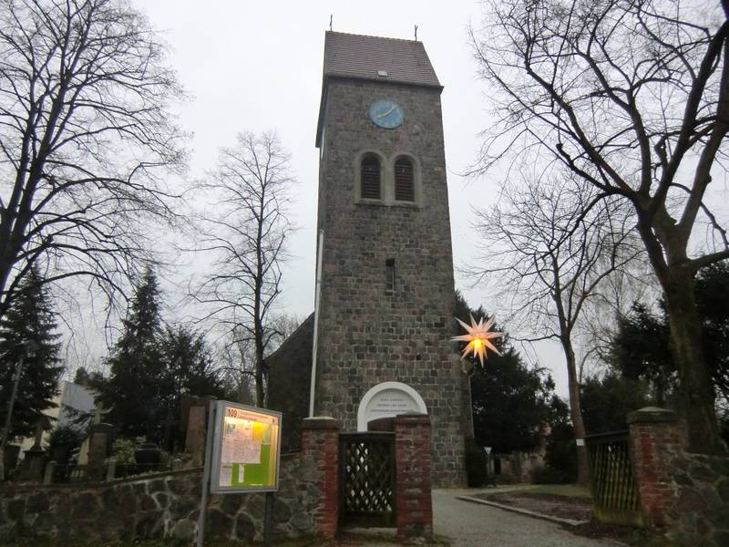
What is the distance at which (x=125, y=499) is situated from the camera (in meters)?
8.04

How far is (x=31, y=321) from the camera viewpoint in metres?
11.1

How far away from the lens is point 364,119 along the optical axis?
70.3 ft

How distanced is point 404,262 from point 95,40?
1183 centimetres

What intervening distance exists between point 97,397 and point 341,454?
25.7 meters

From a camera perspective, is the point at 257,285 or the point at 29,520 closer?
the point at 29,520

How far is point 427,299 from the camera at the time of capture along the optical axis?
1933 cm

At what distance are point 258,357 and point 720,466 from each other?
15.2m

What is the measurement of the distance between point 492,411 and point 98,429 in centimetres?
2252

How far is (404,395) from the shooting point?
18.0 m

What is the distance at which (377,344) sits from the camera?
18484 millimetres

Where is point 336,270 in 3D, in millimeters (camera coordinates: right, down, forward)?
(-948, -109, 19203)

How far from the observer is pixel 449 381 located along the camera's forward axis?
18.3 m

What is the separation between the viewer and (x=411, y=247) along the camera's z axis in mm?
19938

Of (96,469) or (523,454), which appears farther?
(523,454)

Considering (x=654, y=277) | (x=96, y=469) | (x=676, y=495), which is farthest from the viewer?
(x=654, y=277)

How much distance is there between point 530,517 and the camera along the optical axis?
34.6ft

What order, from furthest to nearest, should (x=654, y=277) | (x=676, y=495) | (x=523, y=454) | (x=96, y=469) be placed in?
(x=523, y=454) → (x=654, y=277) → (x=96, y=469) → (x=676, y=495)

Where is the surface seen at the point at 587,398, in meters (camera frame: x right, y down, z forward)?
(11.39, 6.41, 28.80)

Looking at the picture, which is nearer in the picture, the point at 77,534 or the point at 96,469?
the point at 77,534

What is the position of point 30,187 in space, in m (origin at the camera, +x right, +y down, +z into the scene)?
(-5.81, -1.50, 9.79)

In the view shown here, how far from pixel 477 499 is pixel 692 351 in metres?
6.76

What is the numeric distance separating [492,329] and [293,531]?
23668mm
